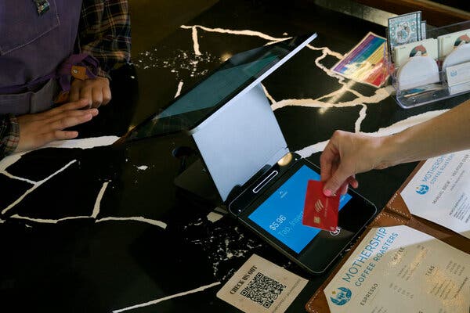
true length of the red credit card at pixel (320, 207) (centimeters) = 8
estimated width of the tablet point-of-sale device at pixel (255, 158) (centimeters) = 32
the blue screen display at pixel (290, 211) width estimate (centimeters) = 12
